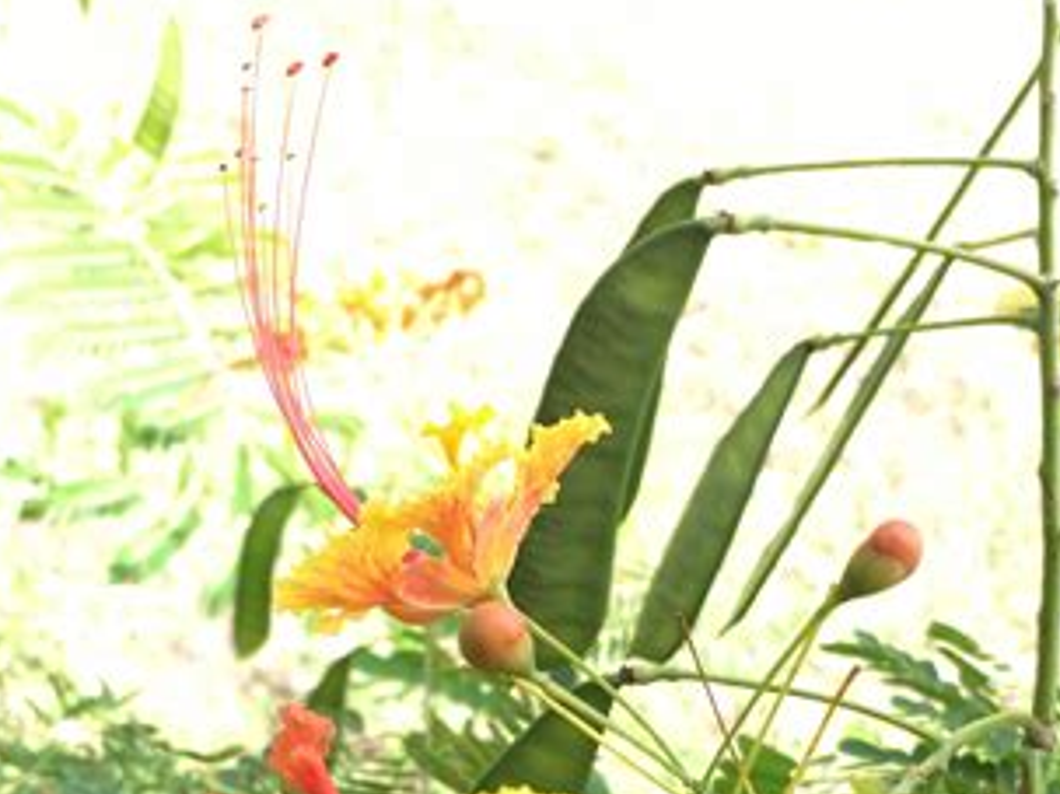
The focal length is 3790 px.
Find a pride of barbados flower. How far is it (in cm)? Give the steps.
Position in the image: (481, 456)
Opposite edges: (257, 22), (495, 666)
Apparent size = sqrt((495 - 257)^2 + (666 - 22)^2) = 687 px
Actual size: about 7.3 cm
Distance = focal length * actual size / apparent size = 3790 * 7.3 / 687 = 40.3 cm
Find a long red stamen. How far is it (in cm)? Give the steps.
Position in the image: (271, 274)
Opposite edges: (257, 19), (341, 512)
Apparent size = sqrt((341 - 257)^2 + (512 - 19)^2) = 500 px
Actual size: about 5.9 cm
Distance = focal length * actual size / apparent size = 3790 * 5.9 / 500 = 44.7 cm
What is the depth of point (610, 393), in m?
0.422
